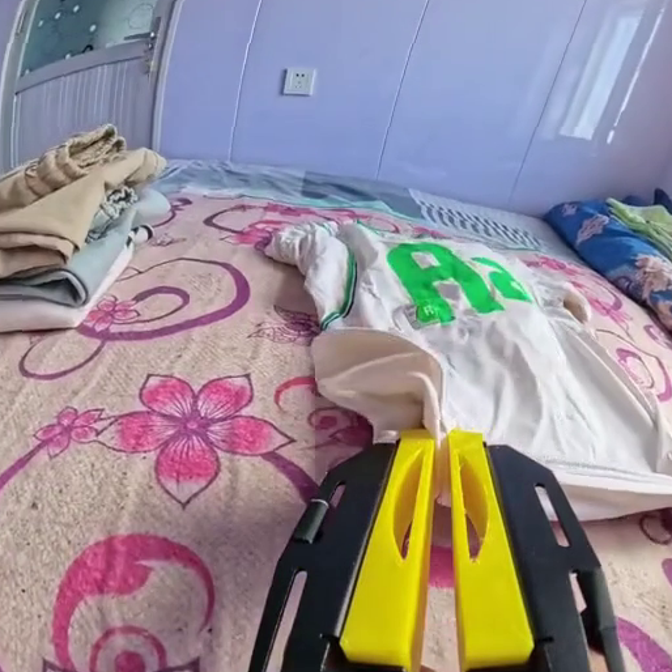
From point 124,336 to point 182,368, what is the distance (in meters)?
0.11

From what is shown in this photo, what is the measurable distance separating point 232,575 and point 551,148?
2.01 metres

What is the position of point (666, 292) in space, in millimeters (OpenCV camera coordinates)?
(967, -203, 826)

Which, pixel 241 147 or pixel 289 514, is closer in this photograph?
pixel 289 514

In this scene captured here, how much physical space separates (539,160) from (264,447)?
1879 millimetres

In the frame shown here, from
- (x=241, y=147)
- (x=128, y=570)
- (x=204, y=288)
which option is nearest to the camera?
(x=128, y=570)

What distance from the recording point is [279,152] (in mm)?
1613

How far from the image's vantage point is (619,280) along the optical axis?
1023 millimetres

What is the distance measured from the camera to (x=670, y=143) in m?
1.36

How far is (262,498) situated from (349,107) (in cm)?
168.1

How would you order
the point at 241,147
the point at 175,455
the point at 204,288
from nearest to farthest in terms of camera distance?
1. the point at 175,455
2. the point at 204,288
3. the point at 241,147

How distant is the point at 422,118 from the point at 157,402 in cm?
164.9

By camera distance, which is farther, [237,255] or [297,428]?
[237,255]

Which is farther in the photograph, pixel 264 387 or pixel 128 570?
pixel 264 387

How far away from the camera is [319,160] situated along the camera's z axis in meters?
1.63

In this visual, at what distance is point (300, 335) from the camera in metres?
0.46

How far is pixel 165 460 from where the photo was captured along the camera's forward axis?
278 mm

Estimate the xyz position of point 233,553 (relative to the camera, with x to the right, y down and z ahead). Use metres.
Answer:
(-0.076, 0.136, 0.215)

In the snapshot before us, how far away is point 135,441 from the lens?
0.954 feet

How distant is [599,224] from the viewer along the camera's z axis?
1.23 meters

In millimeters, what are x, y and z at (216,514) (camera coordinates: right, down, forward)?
(-92, 119, 241)

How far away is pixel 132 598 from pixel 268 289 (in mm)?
438

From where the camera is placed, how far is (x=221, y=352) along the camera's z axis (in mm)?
416
